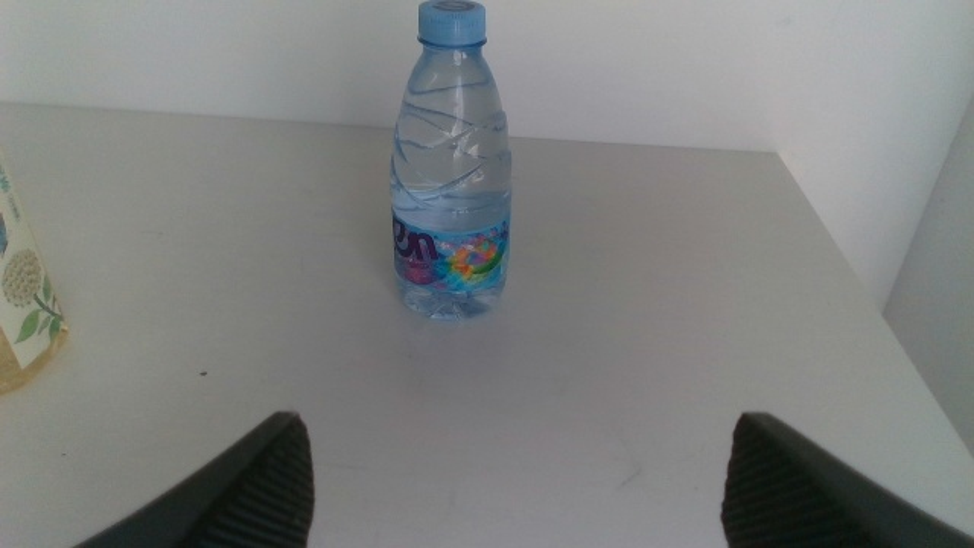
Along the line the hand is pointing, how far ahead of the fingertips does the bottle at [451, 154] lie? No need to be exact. Around 0.24 m.
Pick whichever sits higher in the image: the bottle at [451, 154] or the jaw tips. The bottle at [451, 154].
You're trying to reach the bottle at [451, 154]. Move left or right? Left.
